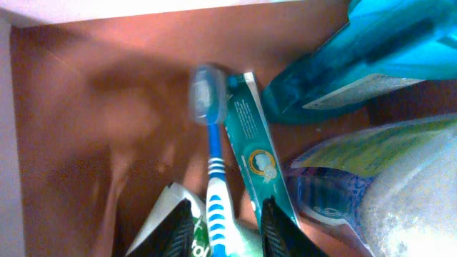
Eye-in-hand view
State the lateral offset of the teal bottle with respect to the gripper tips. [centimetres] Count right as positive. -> +4.6
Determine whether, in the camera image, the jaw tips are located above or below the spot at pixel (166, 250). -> Above
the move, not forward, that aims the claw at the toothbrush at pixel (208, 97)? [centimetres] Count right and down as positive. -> -1.2, -2.7
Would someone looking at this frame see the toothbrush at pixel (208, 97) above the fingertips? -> Yes
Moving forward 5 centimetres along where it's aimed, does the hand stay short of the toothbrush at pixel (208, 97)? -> Yes
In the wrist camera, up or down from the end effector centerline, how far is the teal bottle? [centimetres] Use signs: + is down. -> -6.4
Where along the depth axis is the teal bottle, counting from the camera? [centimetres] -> 6.4
